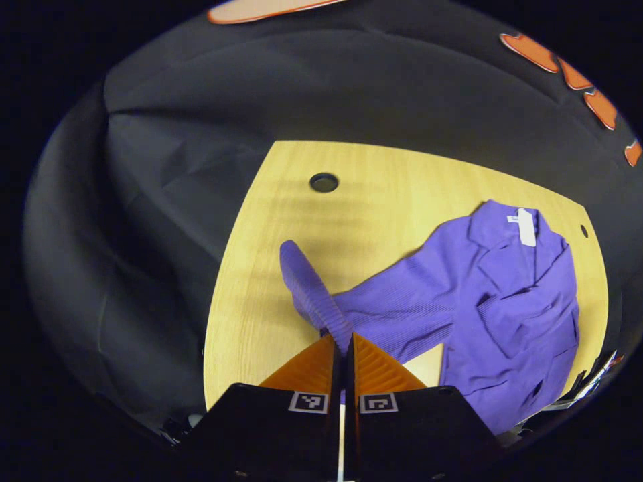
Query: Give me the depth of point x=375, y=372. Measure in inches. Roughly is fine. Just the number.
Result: 3
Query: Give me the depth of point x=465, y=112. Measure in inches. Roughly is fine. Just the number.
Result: 10
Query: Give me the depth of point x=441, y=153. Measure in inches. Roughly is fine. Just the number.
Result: 16
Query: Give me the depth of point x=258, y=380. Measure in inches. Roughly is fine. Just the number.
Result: 9
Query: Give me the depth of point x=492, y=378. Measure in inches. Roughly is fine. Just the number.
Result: 8
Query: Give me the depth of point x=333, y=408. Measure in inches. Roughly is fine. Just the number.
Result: 2
